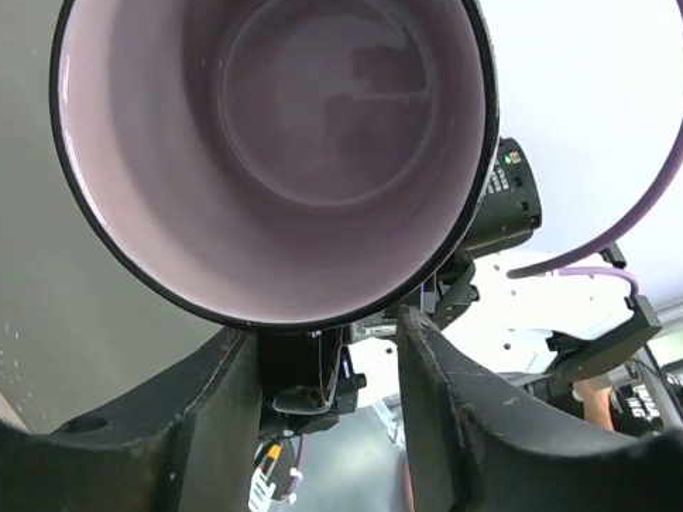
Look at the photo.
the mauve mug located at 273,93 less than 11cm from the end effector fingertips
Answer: yes
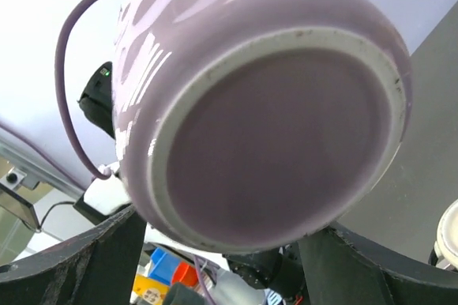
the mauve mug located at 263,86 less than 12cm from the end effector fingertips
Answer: yes
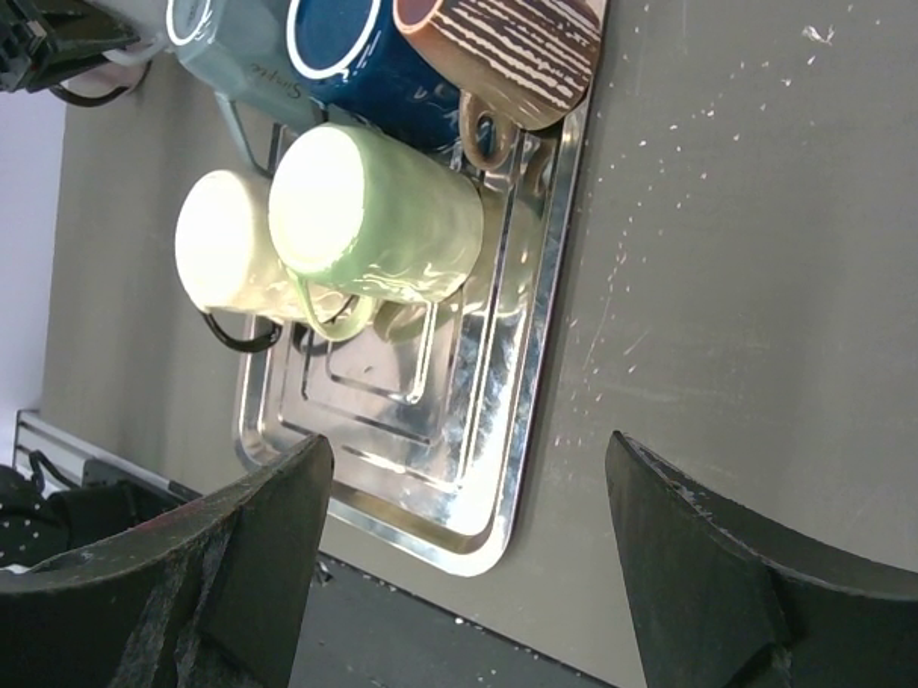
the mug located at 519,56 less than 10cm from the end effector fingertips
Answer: no
